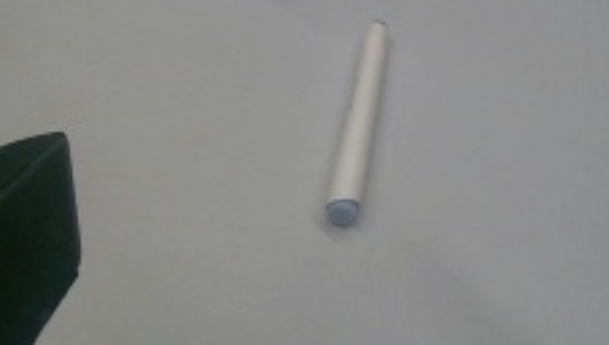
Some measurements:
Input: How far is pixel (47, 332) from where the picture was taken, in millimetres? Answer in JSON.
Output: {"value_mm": 174}
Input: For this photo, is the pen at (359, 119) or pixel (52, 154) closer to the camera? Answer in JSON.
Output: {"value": "pixel (52, 154)"}
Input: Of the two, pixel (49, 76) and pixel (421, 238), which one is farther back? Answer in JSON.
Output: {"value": "pixel (49, 76)"}
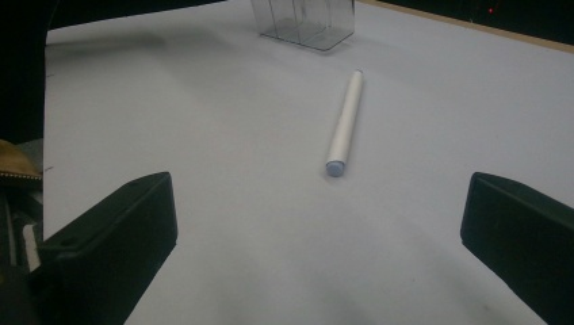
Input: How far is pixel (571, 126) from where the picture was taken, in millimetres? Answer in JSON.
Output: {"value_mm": 216}
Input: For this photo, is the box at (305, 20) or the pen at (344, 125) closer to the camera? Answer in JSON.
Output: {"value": "pen"}
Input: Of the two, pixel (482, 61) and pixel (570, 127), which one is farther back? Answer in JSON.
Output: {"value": "pixel (482, 61)"}
